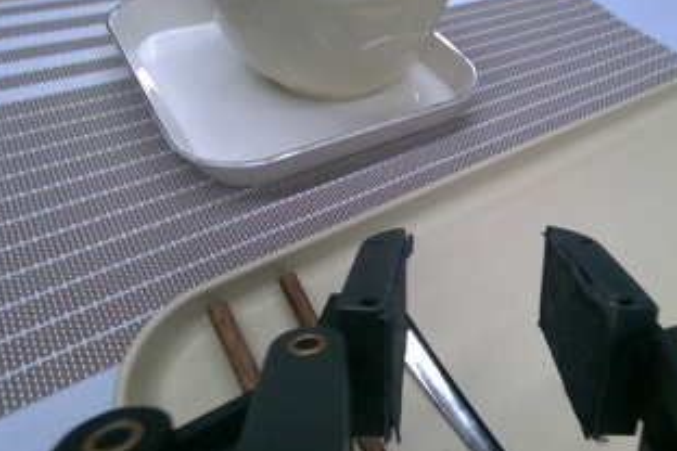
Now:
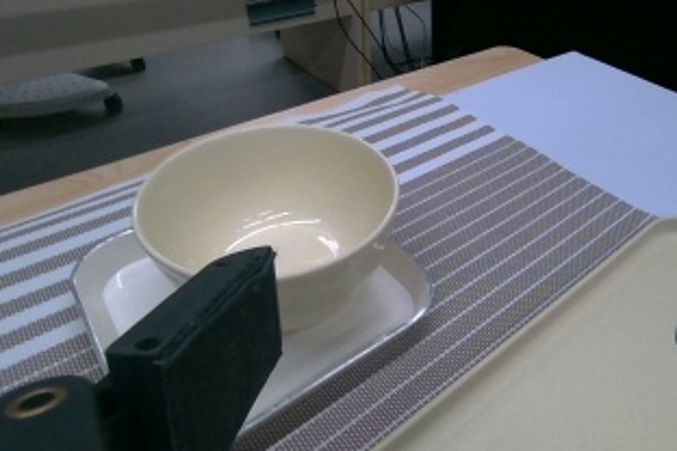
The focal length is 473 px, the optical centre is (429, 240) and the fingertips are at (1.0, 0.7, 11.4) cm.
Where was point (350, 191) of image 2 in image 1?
out of view
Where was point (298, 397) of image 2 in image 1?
[315, 151]
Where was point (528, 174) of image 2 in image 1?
[582, 17]
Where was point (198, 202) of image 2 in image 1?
out of view
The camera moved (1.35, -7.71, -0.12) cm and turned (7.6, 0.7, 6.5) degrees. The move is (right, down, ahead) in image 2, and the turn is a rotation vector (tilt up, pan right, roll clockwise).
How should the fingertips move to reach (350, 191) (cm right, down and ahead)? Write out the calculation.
In image 1: out of view, so can't triangulate
Depth by eye ≈ 27.1 cm
Right of the camera = (x − centre x) × depth ÷ focal length = (350 − 429) × 27.1 ÷ 473 = -4.5 cm
Down from the camera = (y − centre y) × depth ÷ focal length = (191 − 240) × 27.1 ÷ 473 = -2.8 cm
Offset = (right, down, depth) − fingertips = (-4.5, -2.8, 27.1) − (1.0, 0.7, 11.4) = (-5.5, -3.5, 15.7) cm
Between the fingers? no
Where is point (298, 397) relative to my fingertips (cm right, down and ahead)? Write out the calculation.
In image 1: (315, 151)
Lens distortion: small
With the camera's turn undone = (315, 151) rotated by (-7.6, -0.7, -6.5) degrees = (305, 228)
Shift in y = 228 − 397 = -169 px
Pixels from centre = 228 − 240 = -12 px
Depth = (focal length × move down − pixels from centre × move ahead) ÷ shift = (473 × (-7.71) − (-12) × (-0.12)) ÷ (-169) = (-3646.83 − 1.44) ÷ (-169) = -3648.27 ÷ (-169) = 21.6 cm
Right of the camera = (x − centre x) × depth ÷ focal length = (298 − 429) × 21.6 ÷ 473 = -6.0 cm
Down from the camera = (y − centre y) × depth ÷ focal length = (397 − 240) × 21.6 ÷ 473 = 7.2 cm
Offset = (right, down, depth) − fingertips = (-6.0, 7.2, 21.6) − (1.0, 0.7, 11.4) = (-7.0, 6.5, 10.2) cm
Between the fingers? no
